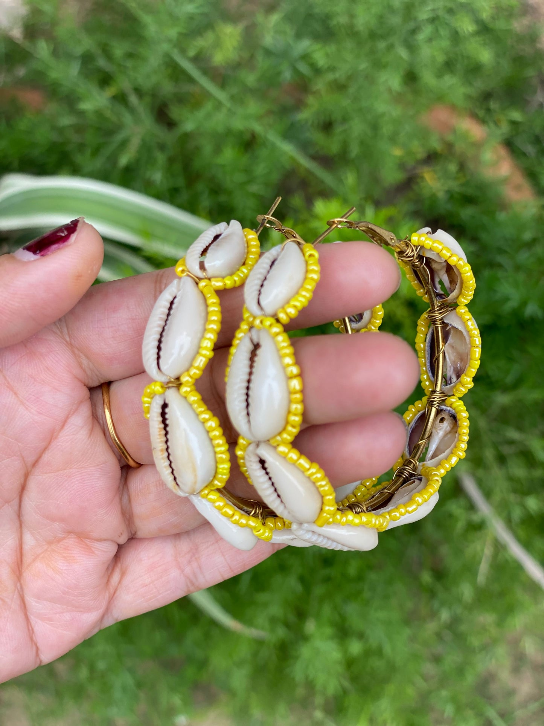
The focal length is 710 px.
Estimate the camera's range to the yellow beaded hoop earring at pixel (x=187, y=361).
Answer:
From where the picture was taken, the yellow beaded hoop earring at pixel (x=187, y=361) is about 12.7 cm away.
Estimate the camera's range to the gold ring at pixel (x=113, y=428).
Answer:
From where the picture was taken, the gold ring at pixel (x=113, y=428) is about 15.4 cm away.
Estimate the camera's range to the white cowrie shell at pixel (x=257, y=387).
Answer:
From where the picture was taken, the white cowrie shell at pixel (x=257, y=387) is about 12.1 cm away.
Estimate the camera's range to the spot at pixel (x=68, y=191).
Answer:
From where the picture was taken, the spot at pixel (x=68, y=191) is about 18.9 cm away.
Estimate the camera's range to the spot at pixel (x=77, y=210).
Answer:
From where the picture was taken, the spot at pixel (x=77, y=210) is about 18.9 cm away.
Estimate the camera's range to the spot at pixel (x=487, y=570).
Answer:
From where the picture was taken, the spot at pixel (x=487, y=570) is about 21.0 cm away.
